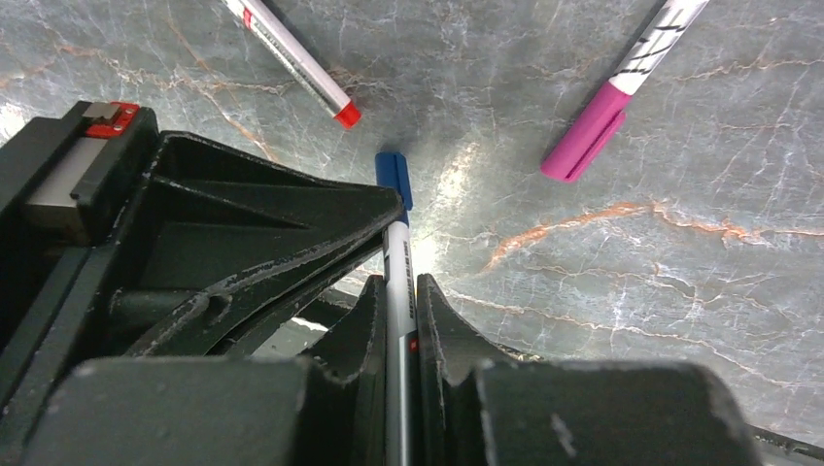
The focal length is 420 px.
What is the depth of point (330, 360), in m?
0.08
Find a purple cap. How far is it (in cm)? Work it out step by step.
Location: (596, 125)
Edge pixels: (554, 178), (621, 92)
Size in the image = √((621 − 554)² + (178 − 92)²) = 109 px
Real size ≈ 3.9 cm
Depth = focal length × real size / size in the image = 420 × 3.9 / 109 = 15.0 cm
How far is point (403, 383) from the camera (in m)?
0.10
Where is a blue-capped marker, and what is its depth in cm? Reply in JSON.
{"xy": [390, 162], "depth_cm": 17.8}
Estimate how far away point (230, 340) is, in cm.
11.4
